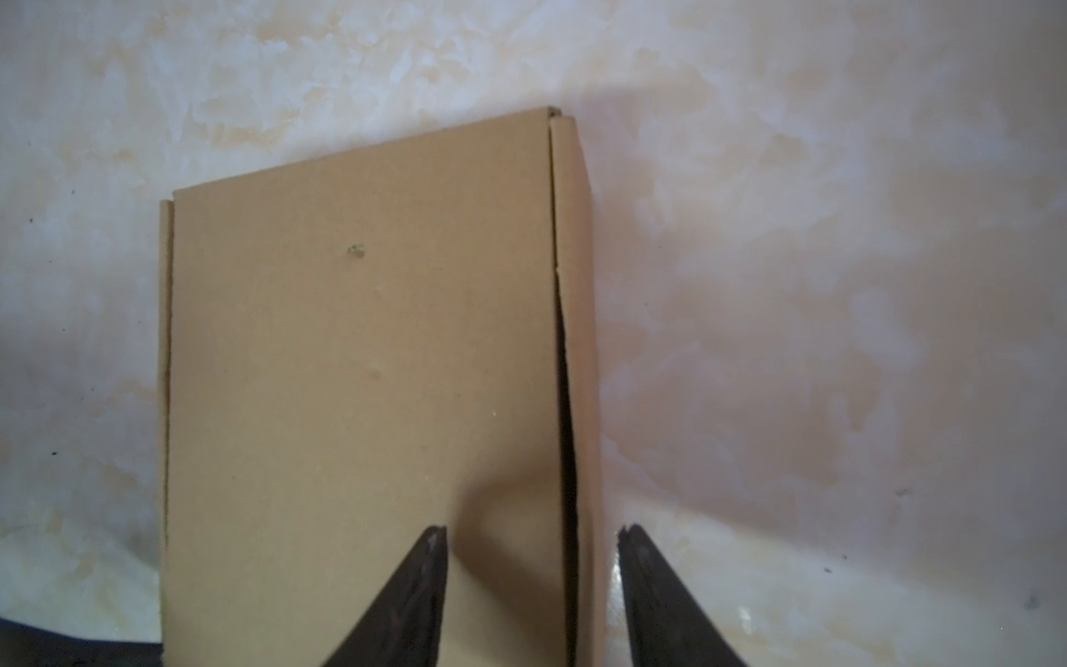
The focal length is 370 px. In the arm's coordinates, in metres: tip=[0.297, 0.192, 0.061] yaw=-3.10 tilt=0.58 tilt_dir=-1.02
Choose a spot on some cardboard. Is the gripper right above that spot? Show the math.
Cardboard: pixel (379, 341)
Spot straight below the gripper: (526, 548)
Gap right in the picture ≈ -0.044 m
Gap up in the picture ≈ 0.049 m
Picture right, in the arm's axes = (cos(yaw), sin(yaw)) = (cos(-3.10), sin(-3.10)) = (-0.999, -0.042)
Picture up, in the arm's axes = (-sin(yaw), cos(yaw)) = (0.042, -0.999)
Move = gap right × picture right + gap up × picture up = -0.044 × (-0.999, -0.042) + 0.049 × (0.042, -0.999) = (0.046, -0.047) m
New position = tip + move = (0.297, 0.192) + (0.046, -0.047) = (0.343, 0.145) m
Length of the move = √(0.046² + (-0.047)²) = 0.066 m
Lined up (within 0.02 m)? 0.066 ≥ 0.02, so no
